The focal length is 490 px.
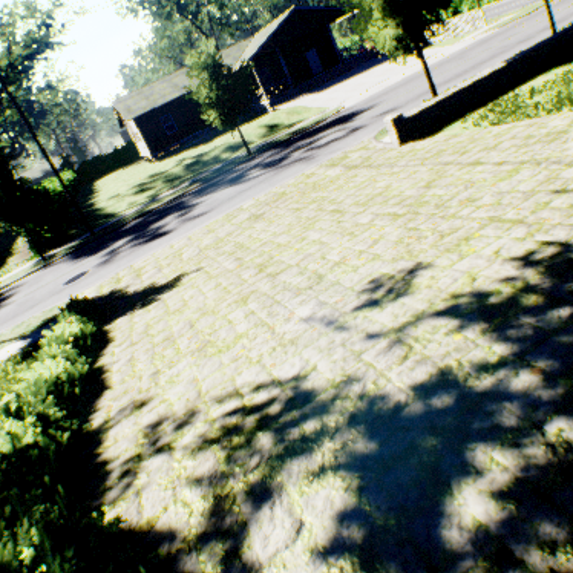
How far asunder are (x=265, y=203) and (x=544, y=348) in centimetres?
1245

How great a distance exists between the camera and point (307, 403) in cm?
454

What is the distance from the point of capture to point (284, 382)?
5.08 metres

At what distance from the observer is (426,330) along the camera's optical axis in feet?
15.5

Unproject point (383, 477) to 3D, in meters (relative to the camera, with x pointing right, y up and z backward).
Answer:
(0.66, -1.28, -3.53)

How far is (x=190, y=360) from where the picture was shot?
268 inches

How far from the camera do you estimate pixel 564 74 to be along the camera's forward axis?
1407cm

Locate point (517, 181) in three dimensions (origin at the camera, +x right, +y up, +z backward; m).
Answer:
(3.37, 1.56, -7.21)

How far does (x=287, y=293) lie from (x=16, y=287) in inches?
753

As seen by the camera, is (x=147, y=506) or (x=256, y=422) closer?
(x=147, y=506)

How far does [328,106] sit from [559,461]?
101 ft

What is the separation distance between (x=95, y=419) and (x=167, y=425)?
5.38 ft

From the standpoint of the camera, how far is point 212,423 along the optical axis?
501cm

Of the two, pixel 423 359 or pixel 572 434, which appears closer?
pixel 572 434

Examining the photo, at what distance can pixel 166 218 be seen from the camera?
21.1 m

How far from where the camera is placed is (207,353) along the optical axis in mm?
6767

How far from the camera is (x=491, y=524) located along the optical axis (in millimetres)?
2962

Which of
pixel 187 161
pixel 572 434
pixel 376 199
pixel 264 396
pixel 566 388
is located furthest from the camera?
pixel 187 161

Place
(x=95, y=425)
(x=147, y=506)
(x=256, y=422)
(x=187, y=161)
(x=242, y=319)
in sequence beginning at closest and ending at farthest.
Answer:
(x=147, y=506), (x=256, y=422), (x=95, y=425), (x=242, y=319), (x=187, y=161)

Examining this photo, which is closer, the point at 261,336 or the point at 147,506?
the point at 147,506

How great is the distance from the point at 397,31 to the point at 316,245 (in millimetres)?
10799

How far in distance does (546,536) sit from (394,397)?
1.50 m

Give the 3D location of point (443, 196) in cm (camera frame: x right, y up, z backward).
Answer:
(261, 152, -818)
